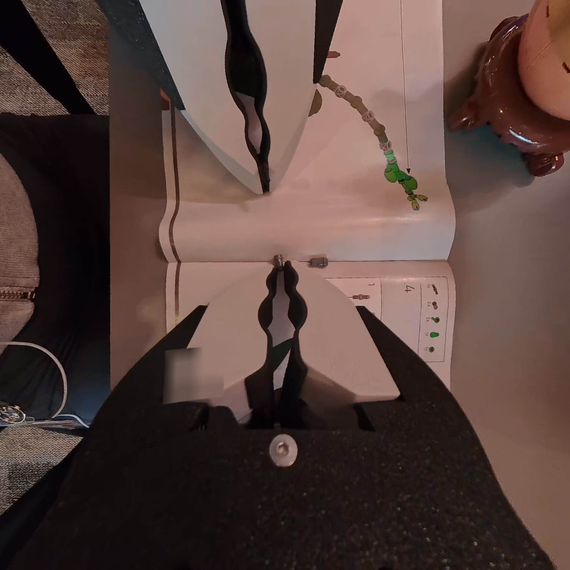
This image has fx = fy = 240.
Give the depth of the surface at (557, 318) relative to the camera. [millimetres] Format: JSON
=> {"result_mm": 157}
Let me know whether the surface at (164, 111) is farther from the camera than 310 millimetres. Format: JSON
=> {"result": false}
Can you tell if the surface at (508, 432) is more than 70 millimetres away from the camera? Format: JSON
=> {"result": true}
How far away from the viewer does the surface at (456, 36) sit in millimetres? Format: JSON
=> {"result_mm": 157}
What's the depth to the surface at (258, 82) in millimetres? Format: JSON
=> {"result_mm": 111}
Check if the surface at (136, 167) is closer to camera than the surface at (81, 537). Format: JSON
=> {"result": false}
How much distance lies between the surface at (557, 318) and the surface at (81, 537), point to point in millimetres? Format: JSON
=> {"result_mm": 243}
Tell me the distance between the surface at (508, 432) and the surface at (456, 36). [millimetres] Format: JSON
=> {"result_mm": 260}
